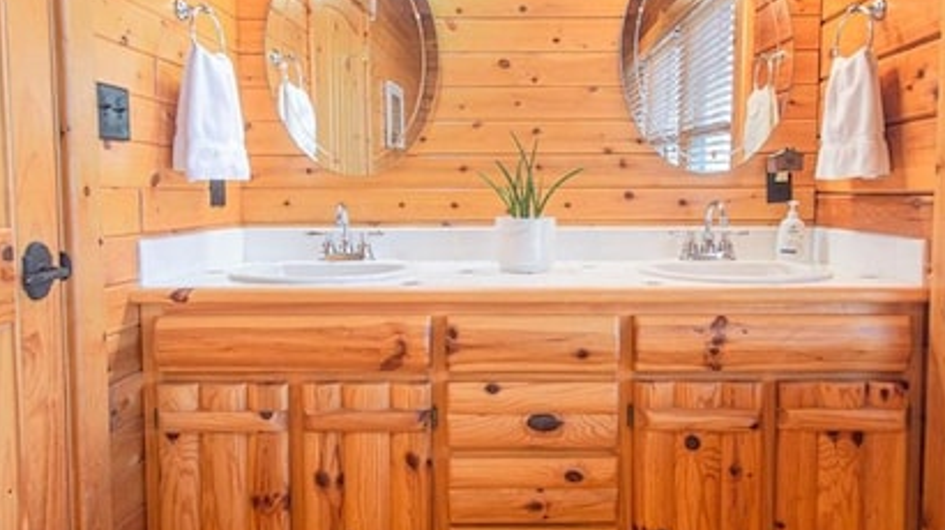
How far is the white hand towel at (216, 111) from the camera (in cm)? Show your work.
Opposite edges: (195, 40), (194, 181)
Physical span ≈ 34.8 cm
Apparent span = √((195 - 194)² + (181 - 40)²) = 141 px
Focal length ≈ 780 px
Depth = focal length · physical span / apparent span = 780 · 34.8 / 141 = 192.5 cm
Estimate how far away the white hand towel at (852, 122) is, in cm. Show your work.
Opposite edges: (857, 49), (863, 179)
Physical span ≈ 31.9 cm
Apparent span = √((863 - 857)² + (179 - 49)²) = 130 px
Depth = focal length · physical span / apparent span = 780 · 31.9 / 130 = 191.4 cm
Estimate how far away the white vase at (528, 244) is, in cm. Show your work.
Opposite edges: (494, 244), (554, 244)
Physical span ≈ 15.5 cm
Apparent span = 554 - 494 = 60 px
Depth = focal length · physical span / apparent span = 780 · 15.5 / 60 = 201.5 cm
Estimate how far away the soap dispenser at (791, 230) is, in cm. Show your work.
Opposite edges: (792, 200), (790, 261)
Physical span ≈ 17.8 cm
Apparent span = √((792 - 790)² + (261 - 200)²) = 61 px
Depth = focal length · physical span / apparent span = 780 · 17.8 / 61 = 227.6 cm
